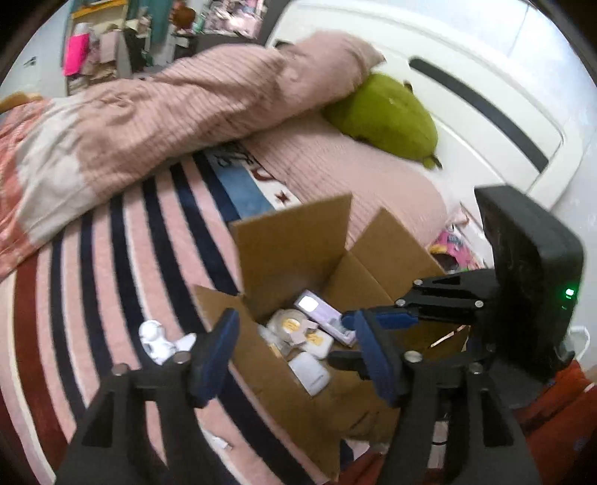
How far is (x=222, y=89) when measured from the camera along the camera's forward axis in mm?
315

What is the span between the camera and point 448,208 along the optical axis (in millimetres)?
468

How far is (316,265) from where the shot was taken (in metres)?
0.25

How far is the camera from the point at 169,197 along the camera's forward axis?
368mm

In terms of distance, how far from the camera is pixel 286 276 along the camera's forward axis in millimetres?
226

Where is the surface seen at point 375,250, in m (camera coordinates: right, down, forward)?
(0.082, -0.002, 0.235)

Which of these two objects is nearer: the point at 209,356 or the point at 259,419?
the point at 209,356

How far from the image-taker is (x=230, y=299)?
0.17 m

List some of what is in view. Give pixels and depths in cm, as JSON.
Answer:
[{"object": "green plush toy", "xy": [384, 119], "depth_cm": 46.8}, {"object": "striped bedcover", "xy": [123, 238], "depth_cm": 28.9}, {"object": "lilac carton", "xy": [324, 313], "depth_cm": 27.4}, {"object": "white bottle", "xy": [309, 369], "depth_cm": 24.6}, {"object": "round white jar", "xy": [291, 324], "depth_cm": 27.2}]

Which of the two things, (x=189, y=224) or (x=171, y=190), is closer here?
(x=189, y=224)

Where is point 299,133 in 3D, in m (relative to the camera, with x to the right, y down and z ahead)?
(0.003, -0.280, 0.486)

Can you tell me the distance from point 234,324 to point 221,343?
0.83 inches

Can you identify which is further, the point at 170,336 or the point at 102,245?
the point at 102,245

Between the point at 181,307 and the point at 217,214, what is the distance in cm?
17.9

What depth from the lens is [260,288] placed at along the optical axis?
8.26 inches

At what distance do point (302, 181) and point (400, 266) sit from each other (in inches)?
11.26

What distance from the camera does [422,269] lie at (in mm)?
200

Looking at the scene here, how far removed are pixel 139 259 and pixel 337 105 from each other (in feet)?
1.89
